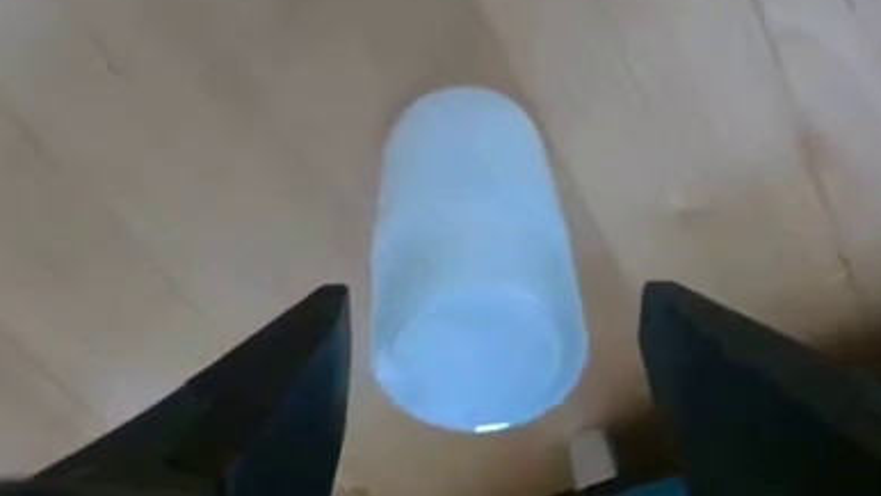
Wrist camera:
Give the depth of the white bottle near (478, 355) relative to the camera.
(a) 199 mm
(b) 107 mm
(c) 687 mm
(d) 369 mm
(b) 107 mm
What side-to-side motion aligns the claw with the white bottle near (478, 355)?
4 mm to the left
